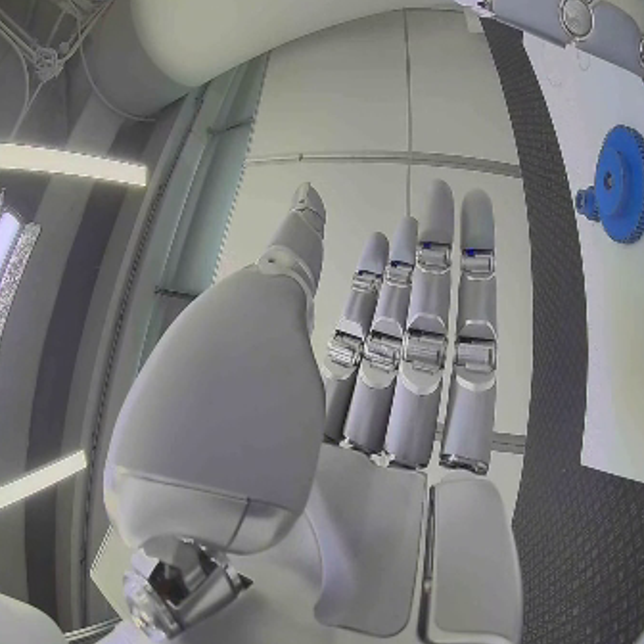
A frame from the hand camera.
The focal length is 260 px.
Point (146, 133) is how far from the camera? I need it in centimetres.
173.8 cm
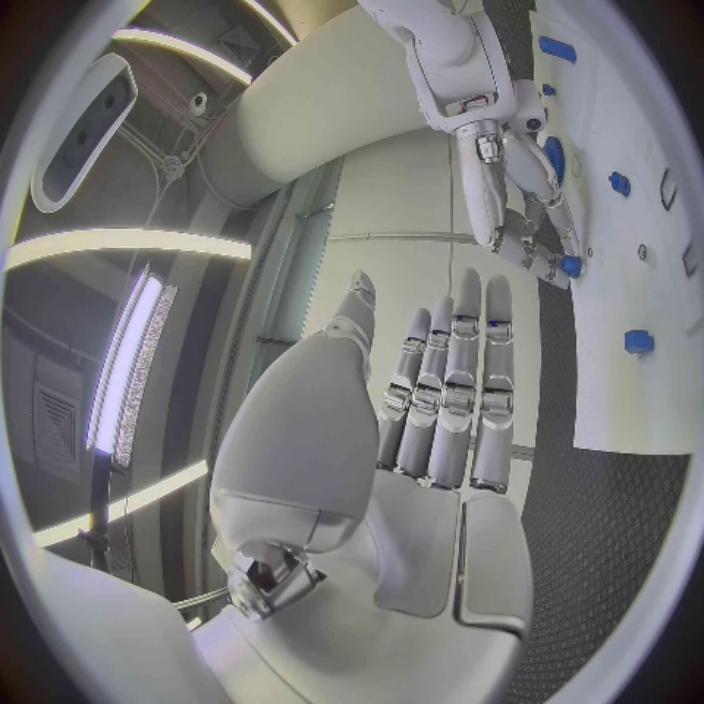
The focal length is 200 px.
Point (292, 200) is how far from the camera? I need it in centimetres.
196.2 cm
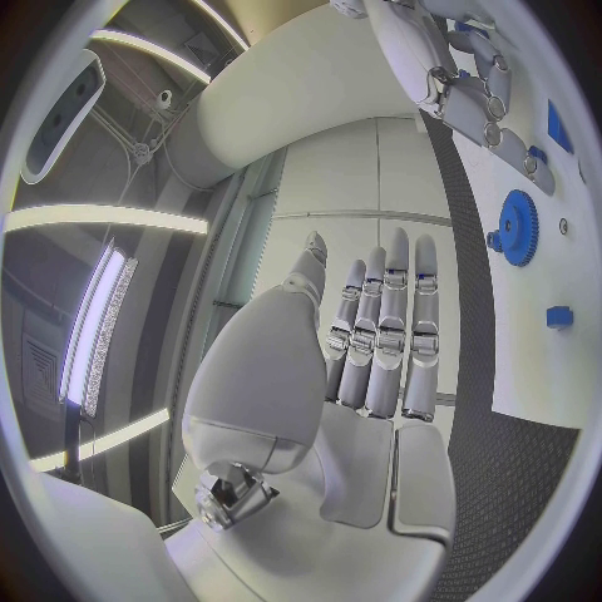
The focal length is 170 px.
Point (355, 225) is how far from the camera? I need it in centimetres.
108.5 cm
